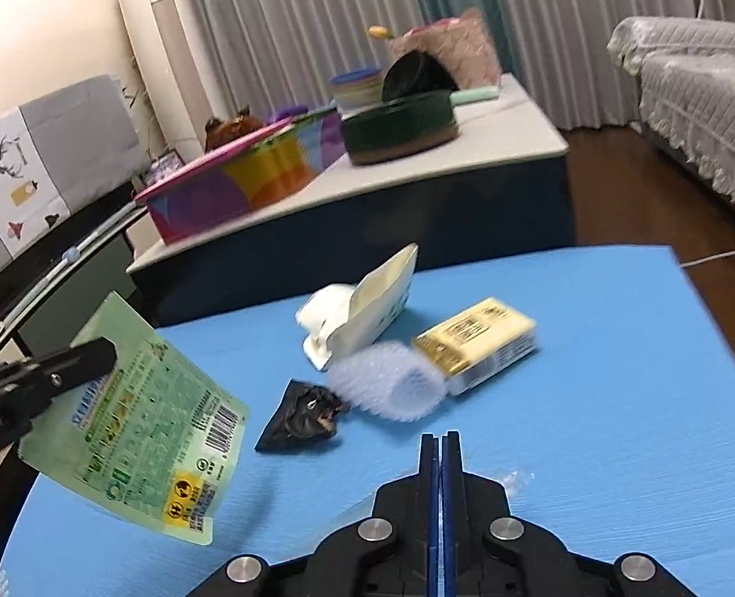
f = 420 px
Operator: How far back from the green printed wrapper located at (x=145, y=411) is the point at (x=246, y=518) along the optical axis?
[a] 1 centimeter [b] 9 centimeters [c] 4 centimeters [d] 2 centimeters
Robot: [c]
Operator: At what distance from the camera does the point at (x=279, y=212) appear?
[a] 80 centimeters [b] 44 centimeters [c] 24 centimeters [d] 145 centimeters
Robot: [b]
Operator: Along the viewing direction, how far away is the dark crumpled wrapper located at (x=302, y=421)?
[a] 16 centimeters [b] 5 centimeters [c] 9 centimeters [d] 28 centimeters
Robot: [d]
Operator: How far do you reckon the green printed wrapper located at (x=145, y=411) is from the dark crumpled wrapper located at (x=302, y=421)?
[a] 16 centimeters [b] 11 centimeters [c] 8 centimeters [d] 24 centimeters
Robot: [b]
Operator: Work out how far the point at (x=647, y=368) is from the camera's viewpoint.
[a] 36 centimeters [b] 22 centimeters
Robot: [b]
